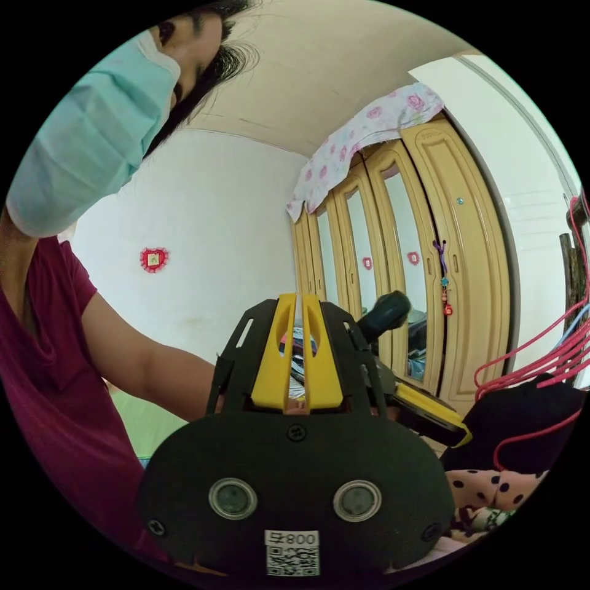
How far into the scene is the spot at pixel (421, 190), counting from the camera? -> 3ft or so.
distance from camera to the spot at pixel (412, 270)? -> Maybe 4ft.
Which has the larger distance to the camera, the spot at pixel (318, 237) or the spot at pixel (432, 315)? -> That would be the spot at pixel (318, 237).
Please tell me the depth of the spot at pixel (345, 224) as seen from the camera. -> 5ft, roughly.
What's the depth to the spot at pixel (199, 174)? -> Approximately 6ft.
